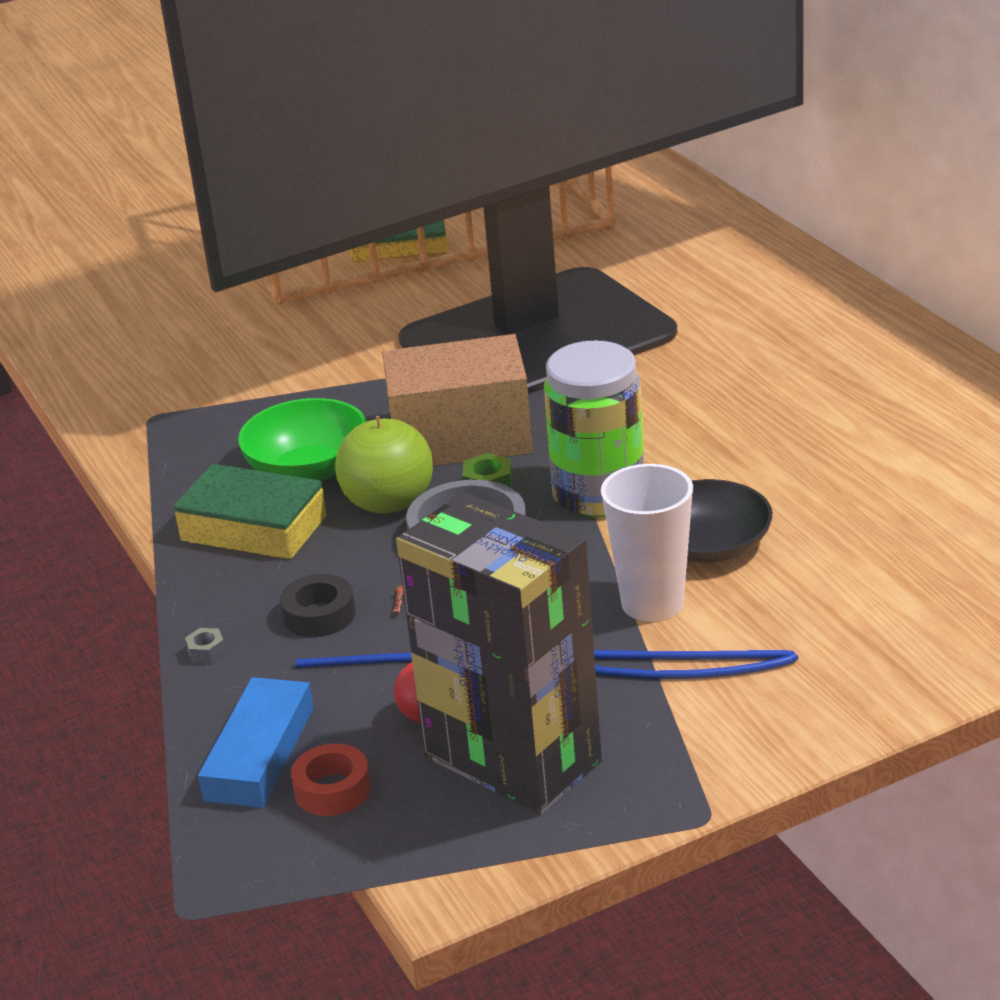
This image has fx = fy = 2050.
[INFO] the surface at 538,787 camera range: 1.33m.
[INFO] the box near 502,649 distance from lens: 1.28m.
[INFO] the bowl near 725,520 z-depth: 1.60m.
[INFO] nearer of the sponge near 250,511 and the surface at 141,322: The sponge near 250,511.
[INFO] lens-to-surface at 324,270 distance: 1.98m.
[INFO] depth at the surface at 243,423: 1.80m.
